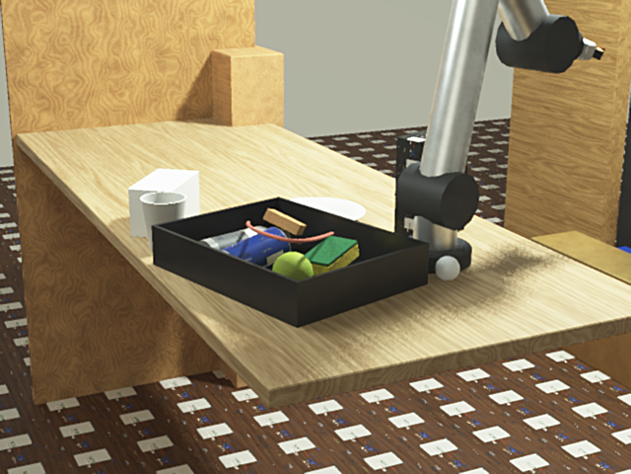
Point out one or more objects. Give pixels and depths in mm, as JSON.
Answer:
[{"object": "sponge", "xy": [332, 254], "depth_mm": 1801}, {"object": "ball", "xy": [447, 268], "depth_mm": 1808}]

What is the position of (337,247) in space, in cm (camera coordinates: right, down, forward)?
(3.9, 1.8, 182.2)

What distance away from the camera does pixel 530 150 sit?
4.746 m

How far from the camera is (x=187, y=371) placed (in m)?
3.434

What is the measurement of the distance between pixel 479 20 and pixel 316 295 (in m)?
0.568

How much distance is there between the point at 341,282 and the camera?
166.7 cm

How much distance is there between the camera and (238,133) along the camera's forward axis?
9.847 ft

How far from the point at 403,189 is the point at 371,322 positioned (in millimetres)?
329

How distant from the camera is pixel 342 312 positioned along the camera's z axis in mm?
1684

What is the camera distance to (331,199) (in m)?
2.252

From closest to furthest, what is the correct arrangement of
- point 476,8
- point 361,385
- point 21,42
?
1. point 361,385
2. point 476,8
3. point 21,42

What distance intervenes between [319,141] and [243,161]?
4.212 metres

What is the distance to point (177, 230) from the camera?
1918 mm

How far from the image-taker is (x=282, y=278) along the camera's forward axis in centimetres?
162.6

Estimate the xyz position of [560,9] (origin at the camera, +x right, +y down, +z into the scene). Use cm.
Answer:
(104.0, -96.5, 443.8)

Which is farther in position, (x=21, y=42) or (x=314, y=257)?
(x=21, y=42)

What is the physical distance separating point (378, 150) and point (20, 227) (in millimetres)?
3814

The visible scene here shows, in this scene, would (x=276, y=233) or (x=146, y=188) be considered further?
(x=146, y=188)
